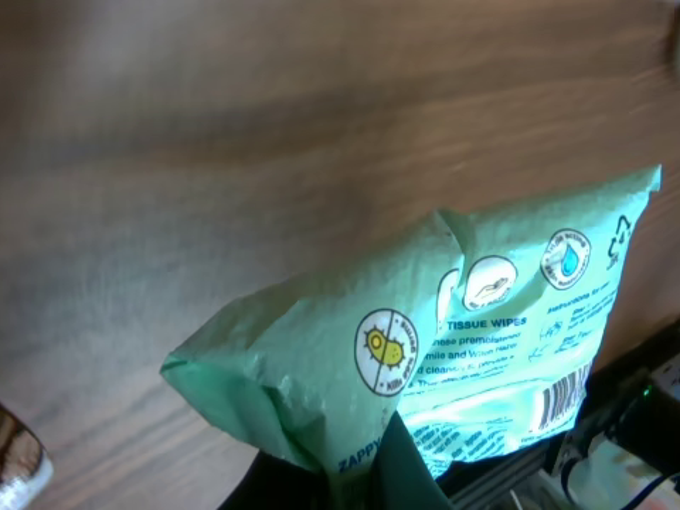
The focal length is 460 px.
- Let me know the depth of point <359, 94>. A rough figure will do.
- 17 centimetres
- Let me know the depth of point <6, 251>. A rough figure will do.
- 13 centimetres
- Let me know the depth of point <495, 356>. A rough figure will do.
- 10 centimetres
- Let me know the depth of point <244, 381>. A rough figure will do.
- 6 centimetres
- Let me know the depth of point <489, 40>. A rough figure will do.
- 19 centimetres
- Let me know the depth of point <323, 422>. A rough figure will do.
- 6 centimetres
